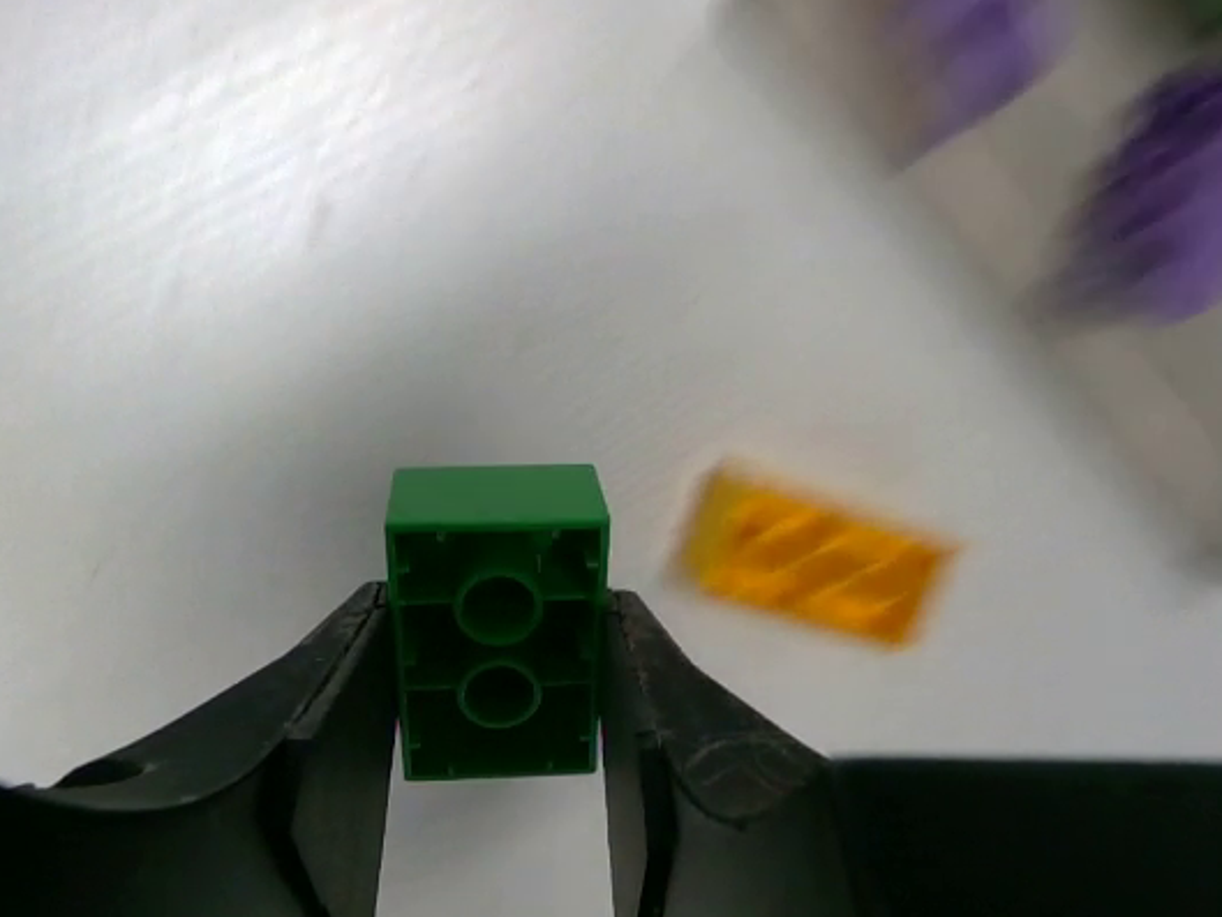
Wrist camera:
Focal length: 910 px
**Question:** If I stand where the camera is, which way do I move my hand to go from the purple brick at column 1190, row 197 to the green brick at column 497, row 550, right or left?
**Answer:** Left.

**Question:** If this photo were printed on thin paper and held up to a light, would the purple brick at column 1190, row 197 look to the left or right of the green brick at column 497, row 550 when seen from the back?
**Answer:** Left.

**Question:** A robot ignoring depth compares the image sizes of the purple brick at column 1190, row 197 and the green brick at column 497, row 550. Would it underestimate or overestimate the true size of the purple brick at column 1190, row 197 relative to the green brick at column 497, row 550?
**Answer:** Underestimate.

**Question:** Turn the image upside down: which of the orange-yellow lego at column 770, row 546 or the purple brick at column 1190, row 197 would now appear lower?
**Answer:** The purple brick.

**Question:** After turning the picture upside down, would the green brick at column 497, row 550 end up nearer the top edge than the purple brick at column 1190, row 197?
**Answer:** Yes.

